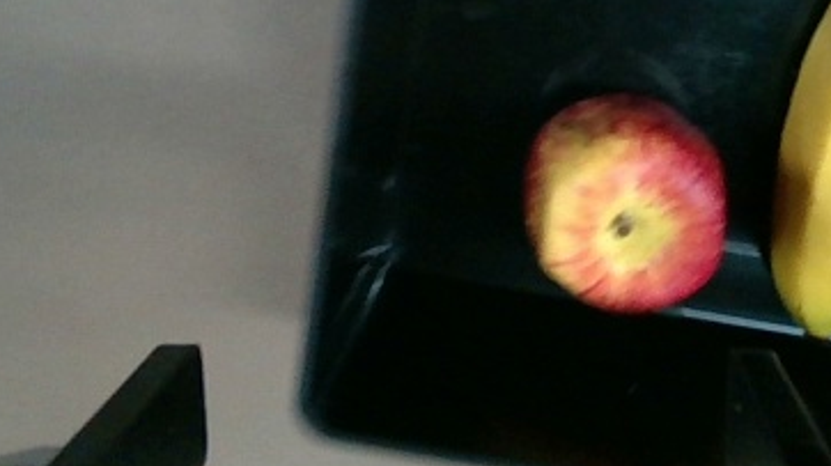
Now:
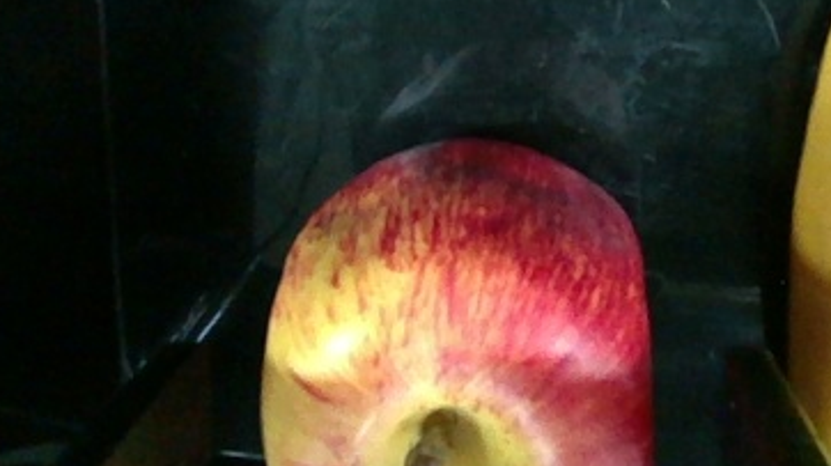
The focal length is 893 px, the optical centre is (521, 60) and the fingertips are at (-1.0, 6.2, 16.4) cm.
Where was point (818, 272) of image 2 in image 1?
[794, 168]
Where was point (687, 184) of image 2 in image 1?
[725, 128]
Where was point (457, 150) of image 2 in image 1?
[623, 96]
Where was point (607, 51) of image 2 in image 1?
[691, 55]
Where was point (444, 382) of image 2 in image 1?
[638, 191]
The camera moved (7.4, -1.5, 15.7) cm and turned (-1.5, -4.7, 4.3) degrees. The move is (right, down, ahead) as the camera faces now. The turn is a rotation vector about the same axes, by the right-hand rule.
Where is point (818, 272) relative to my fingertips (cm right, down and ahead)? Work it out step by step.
Match in image 1: (794, 168)
Lens distortion: small
With the camera's turn undone = (794, 168) rotated by (1.5, 4.7, -4.3) degrees = (882, 123)
Shift in y = 123 - 272 = -149 px
Pixels from centre = 123 - 60 = 63 px
Depth = (focal length · move down - pixels from centre · move ahead) / shift = (893 · (-1.5) - 63 · 15.7) / (-149) = (-1339.5 - 989.1) / (-149) = -2328.6 / (-149) = 15.6 cm
Right of the camera = (x - centre x) · depth / focal length = (818 - 521) · 15.6 / 893 = 5.2 cm
Down from the camera = (y - centre y) · depth / focal length = (272 - 60) · 15.6 / 893 = 3.7 cm
Offset = (right, down, depth) - fingertips = (5.2, 3.7, 15.6) - (-1.0, 6.2, 16.4) = (6.2, -2.5, -0.8) cm
Between the fingers? no
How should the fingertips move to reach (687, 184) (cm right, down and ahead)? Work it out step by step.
Match in image 1: (725, 128)
Lens distortion: small
With the camera's turn undone = (725, 128) rotated by (1.5, 4.7, -4.3) degrees = (807, 87)
Shift in x = 807 - 687 = 120 px
Pixels from centre = 807 - 521 = 286 px
Depth = (focal length · move right - pixels from centre · move ahead) / shift = (893 · 7.4 - 286 · 15.7) / 120 = (6608.2 - 4490.2) / 120 = 2118 / 120 = 17.6 cm
Right of the camera = (x - centre x) · depth / focal length = (687 - 521) · 17.6 / 893 = 3.3 cm
Down from the camera = (y - centre y) · depth / focal length = (184 - 60) · 17.6 / 893 = 2.4 cm
Offset = (right, down, depth) - fingertips = (3.3, 2.4, 17.6) - (-1.0, 6.2, 16.4) = (4.3, -3.8, 1.2) cm
Between the fingers? no
